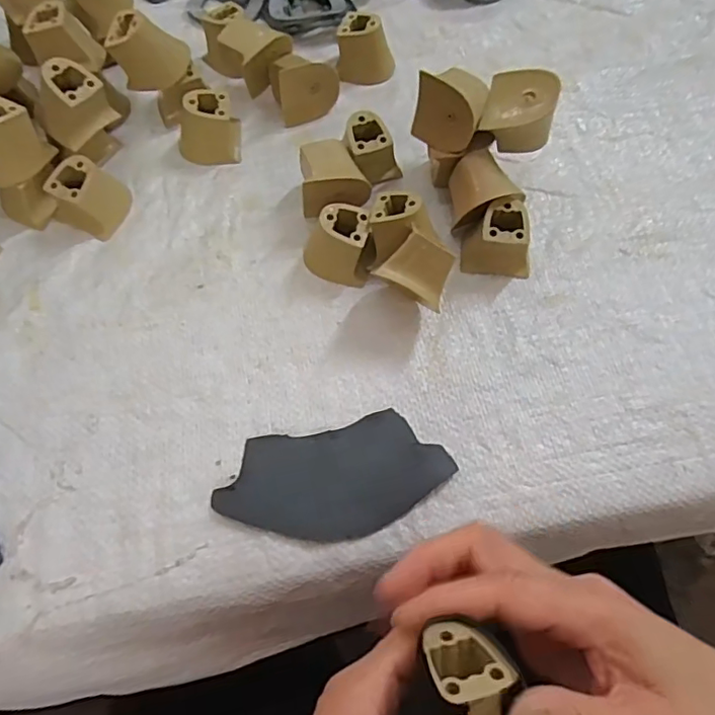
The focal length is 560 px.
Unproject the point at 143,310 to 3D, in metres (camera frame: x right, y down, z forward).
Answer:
(-0.136, -0.030, 0.356)

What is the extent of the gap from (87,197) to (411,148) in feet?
0.740

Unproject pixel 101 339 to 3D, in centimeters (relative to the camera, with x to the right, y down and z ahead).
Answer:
(-15.8, -1.1, 34.7)

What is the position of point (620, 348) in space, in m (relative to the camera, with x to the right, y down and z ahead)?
(0.161, -0.006, 0.346)

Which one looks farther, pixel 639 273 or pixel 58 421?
pixel 639 273

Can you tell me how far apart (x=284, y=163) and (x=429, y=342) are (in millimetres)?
172

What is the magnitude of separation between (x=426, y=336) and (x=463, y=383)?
1.45 inches

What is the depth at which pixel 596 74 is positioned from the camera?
1.419 ft

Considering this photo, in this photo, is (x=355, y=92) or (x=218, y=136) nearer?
(x=218, y=136)

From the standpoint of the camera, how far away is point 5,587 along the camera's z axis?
0.288 metres

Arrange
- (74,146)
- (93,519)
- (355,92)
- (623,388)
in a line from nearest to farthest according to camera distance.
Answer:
(93,519)
(623,388)
(74,146)
(355,92)

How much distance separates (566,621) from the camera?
0.647ft

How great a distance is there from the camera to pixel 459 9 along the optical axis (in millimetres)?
468

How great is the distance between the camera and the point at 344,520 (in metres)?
0.302

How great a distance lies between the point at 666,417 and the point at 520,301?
4.23 inches

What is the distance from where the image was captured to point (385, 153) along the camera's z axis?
0.378m

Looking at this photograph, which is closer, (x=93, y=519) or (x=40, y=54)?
(x=93, y=519)

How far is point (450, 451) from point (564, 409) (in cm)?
7.3

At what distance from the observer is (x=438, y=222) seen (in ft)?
1.260

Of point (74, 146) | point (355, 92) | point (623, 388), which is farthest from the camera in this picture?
point (355, 92)

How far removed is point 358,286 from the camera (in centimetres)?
36.1

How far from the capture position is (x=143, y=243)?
0.374 metres

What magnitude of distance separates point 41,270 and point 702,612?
3.504 ft
